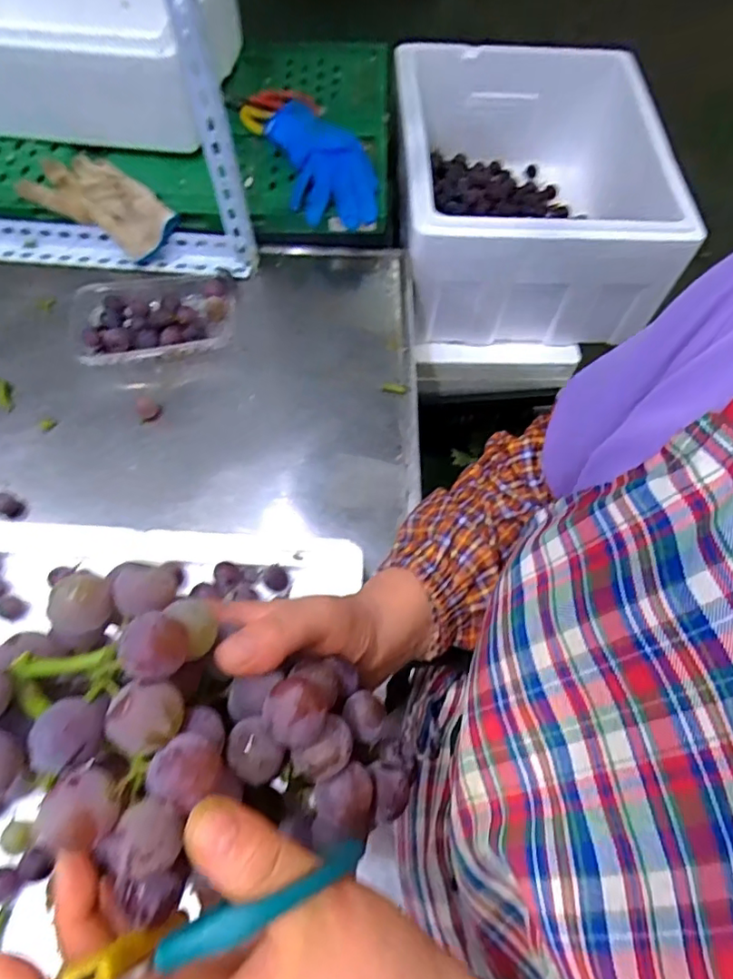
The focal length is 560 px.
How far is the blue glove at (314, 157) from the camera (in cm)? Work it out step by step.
Edge pixels: (300, 102), (348, 230)
Physical size: about 17.4 cm
Size in pixels = sqrt((348 - 300)^2 + (230 - 102)^2) = 137 px
Distance from the camera = focal length * physical size / size in pixels = 560 * 17.4 / 137 = 71.1 cm
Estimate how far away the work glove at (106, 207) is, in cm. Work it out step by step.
Edge pixels: (42, 164), (168, 236)
Physical size: about 18.1 cm
Size in pixels = sqrt((168 - 42)^2 + (236 - 164)^2) = 145 px
Distance from the camera = focal length * physical size / size in pixels = 560 * 18.1 / 145 = 69.9 cm
